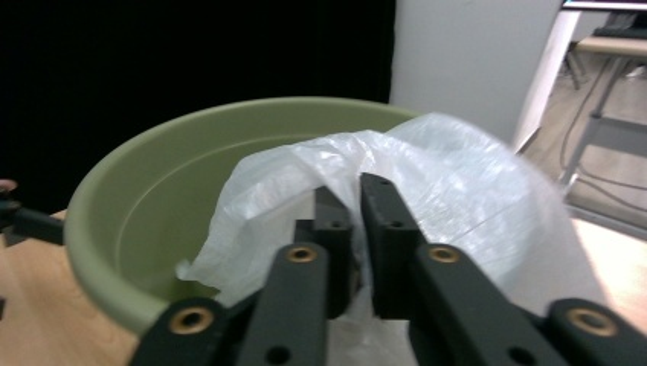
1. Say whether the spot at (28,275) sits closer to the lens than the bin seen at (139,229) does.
No.
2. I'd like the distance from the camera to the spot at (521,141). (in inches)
Approximately 72.7 in.
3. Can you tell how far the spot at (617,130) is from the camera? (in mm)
Approximately 1458 mm.
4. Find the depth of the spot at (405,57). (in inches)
Approximately 71.7 in.
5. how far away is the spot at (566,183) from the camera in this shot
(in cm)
Approximately 164.5 cm.
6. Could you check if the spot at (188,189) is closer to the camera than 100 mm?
No.
